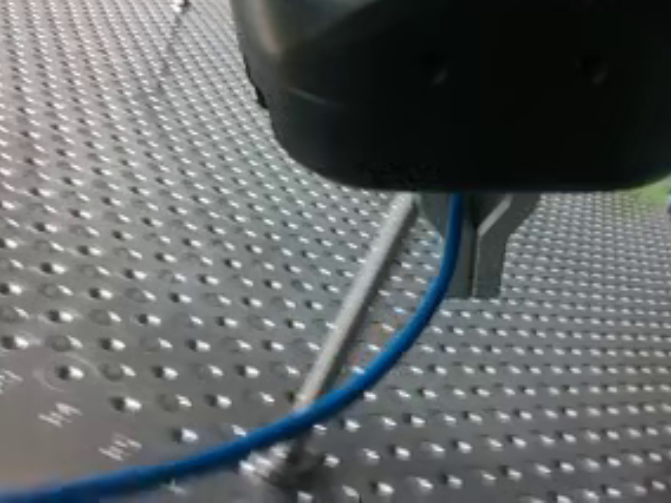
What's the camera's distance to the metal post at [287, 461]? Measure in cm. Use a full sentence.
In camera coordinates, the metal post at [287, 461] has a depth of 21.6 centimeters.
